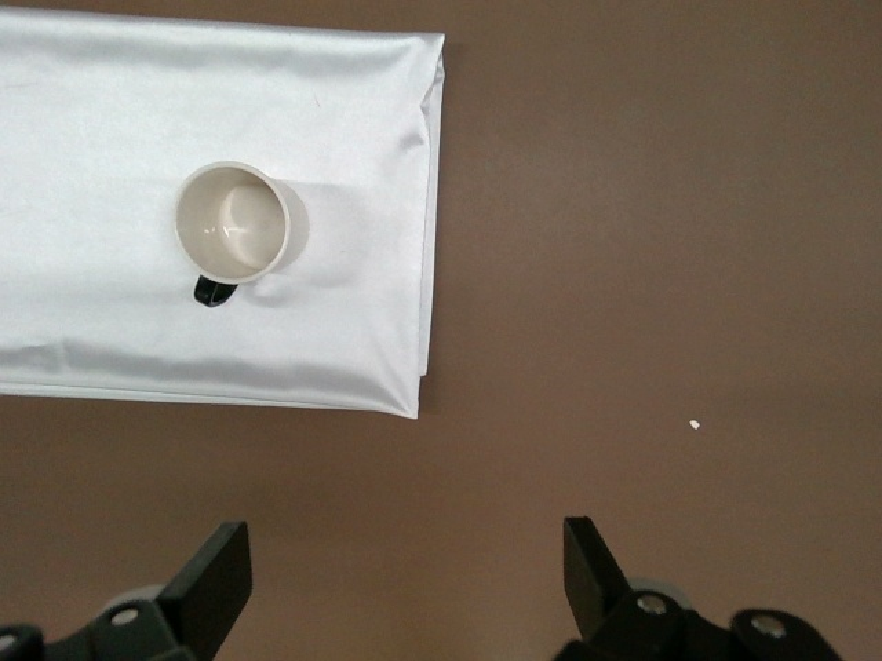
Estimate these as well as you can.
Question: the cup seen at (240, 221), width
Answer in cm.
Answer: 10 centimeters

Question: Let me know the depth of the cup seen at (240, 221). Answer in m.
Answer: 0.50 meters

